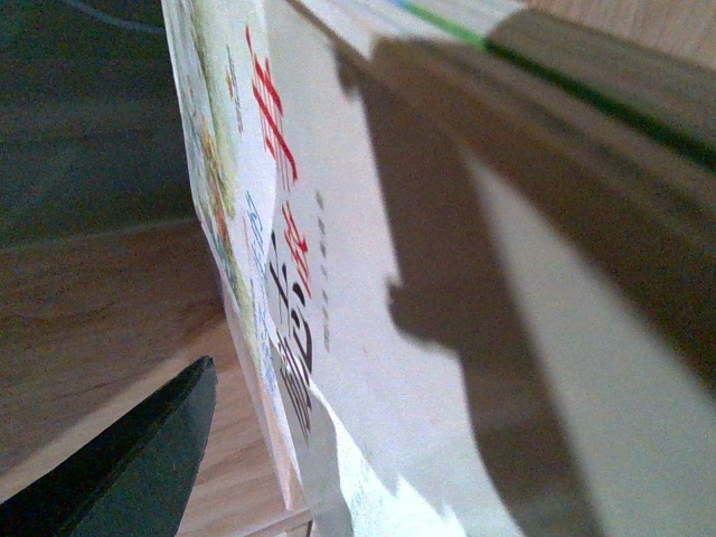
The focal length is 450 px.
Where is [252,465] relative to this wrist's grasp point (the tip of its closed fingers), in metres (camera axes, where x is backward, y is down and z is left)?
(-0.189, 0.103, 0.077)

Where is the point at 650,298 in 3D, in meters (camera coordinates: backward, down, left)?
(-0.051, 0.003, -0.034)

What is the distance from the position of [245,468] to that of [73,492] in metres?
0.25

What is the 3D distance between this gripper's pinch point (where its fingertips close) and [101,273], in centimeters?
38.3

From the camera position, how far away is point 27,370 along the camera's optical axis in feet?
1.06

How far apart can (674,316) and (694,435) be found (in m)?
0.01

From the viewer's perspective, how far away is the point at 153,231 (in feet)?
1.46

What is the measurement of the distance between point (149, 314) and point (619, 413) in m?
0.38

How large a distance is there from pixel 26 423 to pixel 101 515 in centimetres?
30.4

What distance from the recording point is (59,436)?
0.957 feet

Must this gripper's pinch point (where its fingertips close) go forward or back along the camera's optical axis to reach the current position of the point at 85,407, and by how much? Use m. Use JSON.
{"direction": "forward", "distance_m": 0.206}

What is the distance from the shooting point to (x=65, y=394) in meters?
0.31

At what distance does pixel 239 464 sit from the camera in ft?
0.95

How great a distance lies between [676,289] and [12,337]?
425mm

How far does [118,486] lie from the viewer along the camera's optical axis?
0.07 m

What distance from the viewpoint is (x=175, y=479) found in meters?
0.08

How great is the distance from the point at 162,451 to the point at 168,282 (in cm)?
34.9

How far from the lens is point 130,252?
1.380 feet

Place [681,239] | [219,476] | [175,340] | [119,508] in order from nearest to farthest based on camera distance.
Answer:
[681,239] < [119,508] < [219,476] < [175,340]

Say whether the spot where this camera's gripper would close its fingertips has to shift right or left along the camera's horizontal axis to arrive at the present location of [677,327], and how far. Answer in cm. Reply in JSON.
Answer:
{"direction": "right", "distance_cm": 2.8}

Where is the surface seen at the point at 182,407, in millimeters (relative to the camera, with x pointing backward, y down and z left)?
(-84, 25, 33)

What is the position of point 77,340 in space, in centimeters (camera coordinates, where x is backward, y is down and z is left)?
(-34.4, 5.2, 21.9)

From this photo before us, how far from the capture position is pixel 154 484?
7.7 cm

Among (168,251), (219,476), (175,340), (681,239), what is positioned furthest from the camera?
(168,251)

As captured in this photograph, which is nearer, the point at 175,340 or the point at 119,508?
the point at 119,508

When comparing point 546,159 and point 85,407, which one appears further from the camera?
point 85,407

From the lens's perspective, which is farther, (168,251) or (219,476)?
(168,251)
